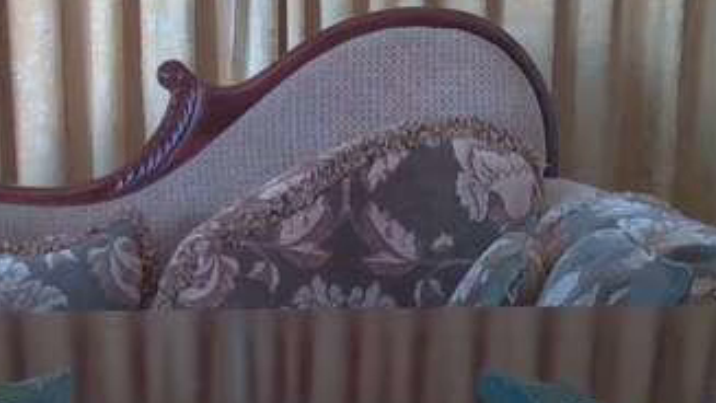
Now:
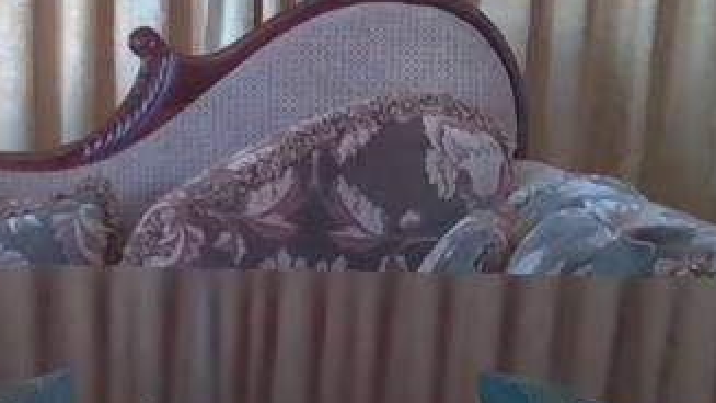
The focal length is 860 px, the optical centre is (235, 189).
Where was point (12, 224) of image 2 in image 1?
[48, 260]
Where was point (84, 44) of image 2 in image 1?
[113, 79]
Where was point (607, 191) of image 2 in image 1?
[641, 209]
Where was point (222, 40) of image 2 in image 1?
[249, 70]
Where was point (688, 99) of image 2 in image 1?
out of view
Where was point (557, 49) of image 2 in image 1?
[583, 66]
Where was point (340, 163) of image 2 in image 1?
[371, 189]
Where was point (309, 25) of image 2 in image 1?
[335, 52]
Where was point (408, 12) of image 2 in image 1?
[432, 35]
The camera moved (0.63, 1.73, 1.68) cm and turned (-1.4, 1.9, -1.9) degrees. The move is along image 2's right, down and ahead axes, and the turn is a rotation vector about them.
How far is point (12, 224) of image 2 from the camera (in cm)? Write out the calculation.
Same point in image 1: (48, 260)
Lens distortion: small
Without the rotation = (48, 260) rotated by (1.4, -1.9, 1.9) degrees = (16, 233)
Parallax in y = 233 − 224 = 9 px, too small to triangulate
Depth by eye ≈ 157.3 cm
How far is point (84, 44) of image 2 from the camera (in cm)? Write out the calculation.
Same point in image 1: (113, 79)
Lens distortion: small
Without the rotation = (113, 79) rotated by (1.4, -1.9, 1.9) degrees = (87, 52)
Parallax in y = 52 − 44 = 8 px, too small to triangulate
Depth by eye ≈ 227.2 cm
